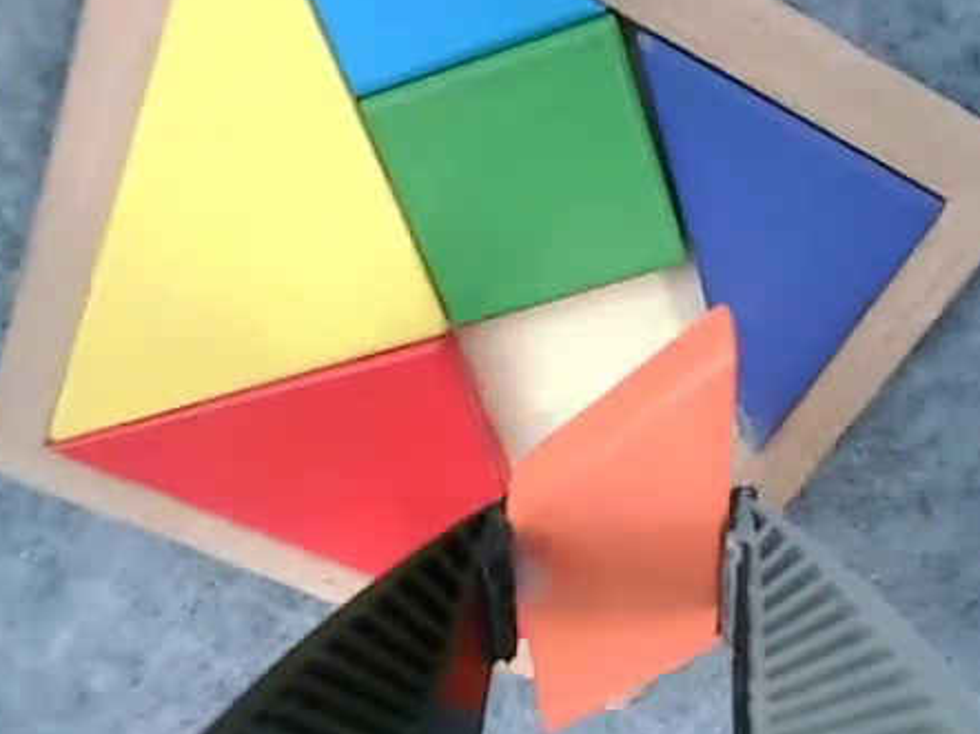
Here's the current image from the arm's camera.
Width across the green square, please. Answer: 3.4 centimetres
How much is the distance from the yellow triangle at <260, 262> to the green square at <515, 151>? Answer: 4.0 centimetres
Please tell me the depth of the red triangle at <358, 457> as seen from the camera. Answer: 15.9 centimetres
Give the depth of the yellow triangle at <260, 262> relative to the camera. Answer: 14.2 centimetres
